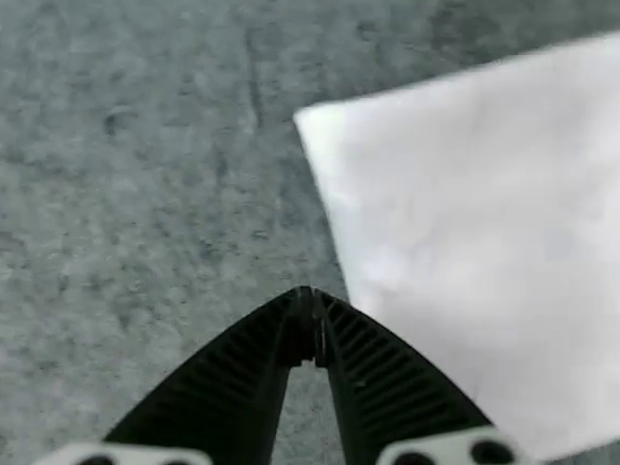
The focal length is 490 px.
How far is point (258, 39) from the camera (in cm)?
17.9
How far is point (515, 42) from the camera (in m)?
0.19
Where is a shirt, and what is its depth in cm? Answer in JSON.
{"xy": [507, 229], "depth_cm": 19.3}
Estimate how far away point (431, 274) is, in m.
0.19
